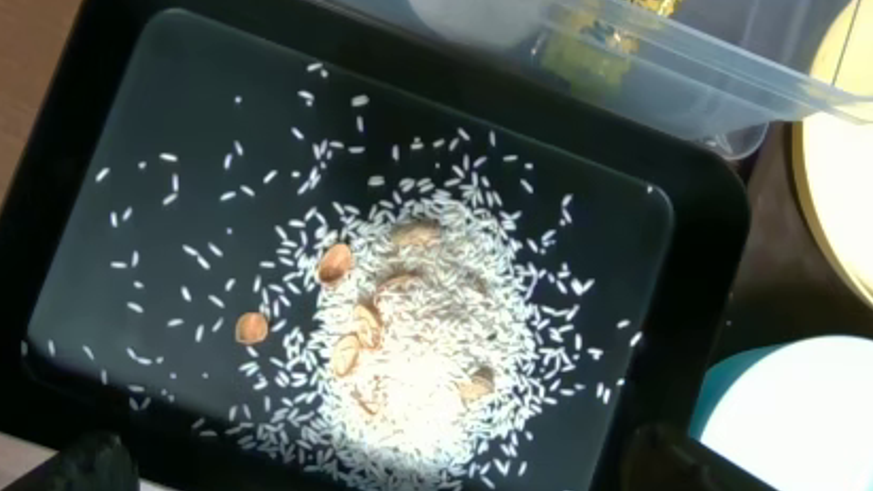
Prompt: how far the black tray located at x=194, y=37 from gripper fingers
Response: approx 0.239 m

